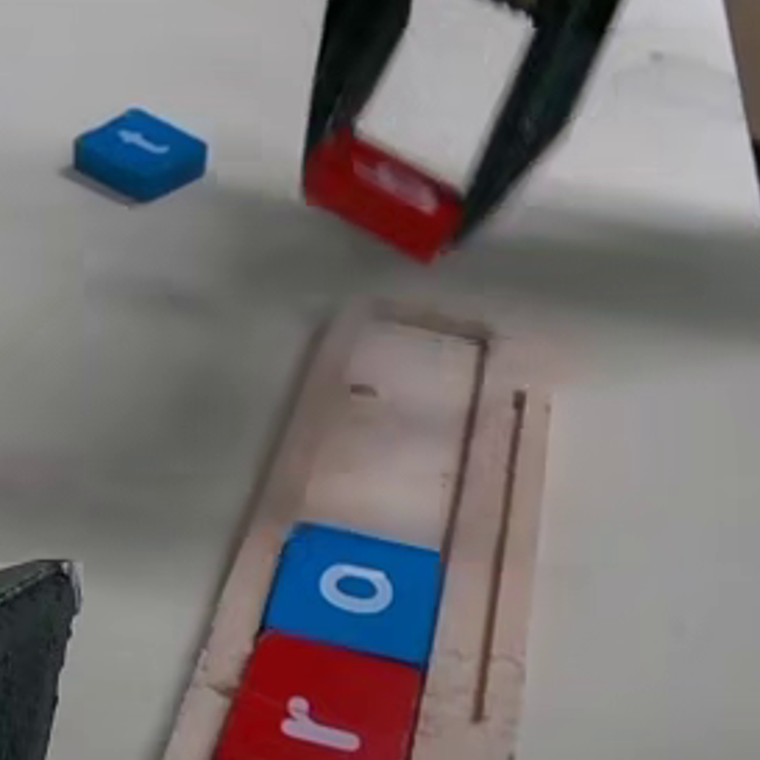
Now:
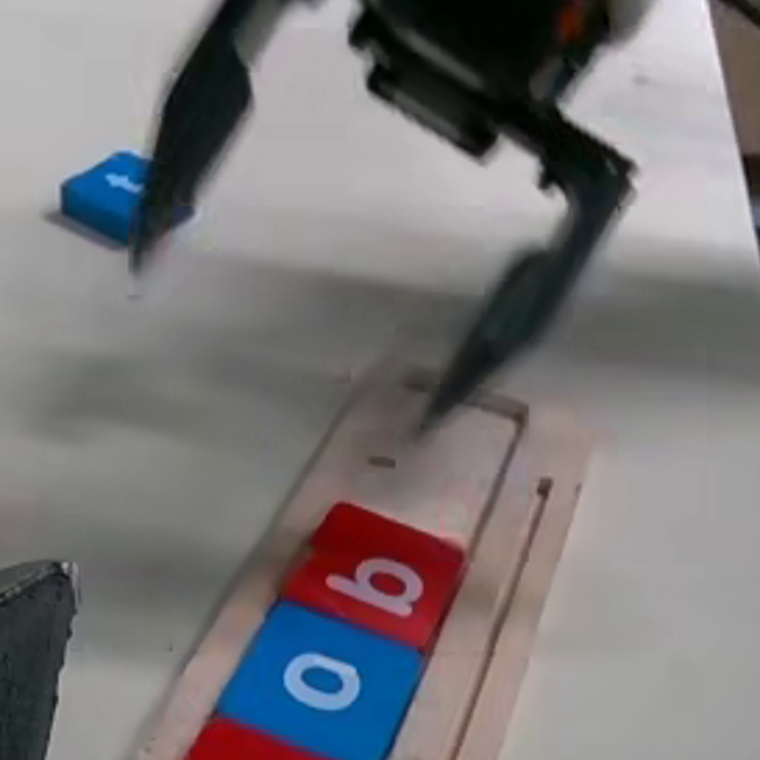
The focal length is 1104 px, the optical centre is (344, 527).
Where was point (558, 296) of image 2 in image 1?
moved
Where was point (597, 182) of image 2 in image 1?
moved
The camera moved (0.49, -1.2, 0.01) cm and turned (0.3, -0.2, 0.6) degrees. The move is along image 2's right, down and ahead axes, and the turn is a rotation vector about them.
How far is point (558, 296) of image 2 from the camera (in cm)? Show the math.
Match in image 1: it moved, so can't triangulate
Depth ~ 23.8 cm
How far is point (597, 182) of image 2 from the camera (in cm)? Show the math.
Match in image 1: it moved, so can't triangulate
Depth ~ 23.2 cm
